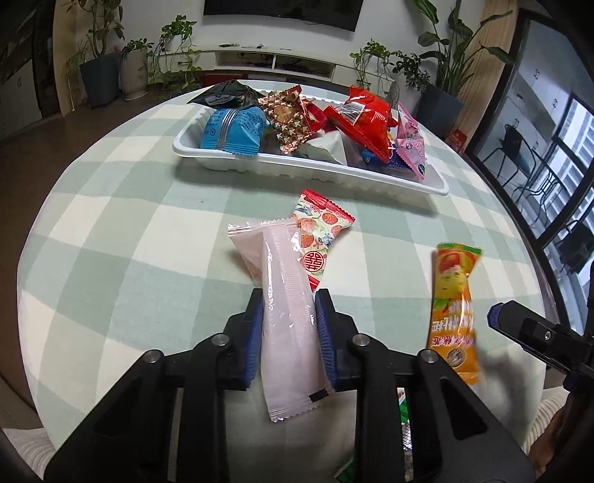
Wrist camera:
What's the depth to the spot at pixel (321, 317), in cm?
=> 9.6 centimeters.
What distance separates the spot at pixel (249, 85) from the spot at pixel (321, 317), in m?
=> 0.468 meters.
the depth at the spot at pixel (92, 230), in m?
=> 0.140 meters.
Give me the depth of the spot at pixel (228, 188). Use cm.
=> 19.6 centimeters.
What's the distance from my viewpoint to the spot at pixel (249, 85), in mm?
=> 392 millimeters.
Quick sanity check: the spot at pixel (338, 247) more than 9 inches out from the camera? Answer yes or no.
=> No.
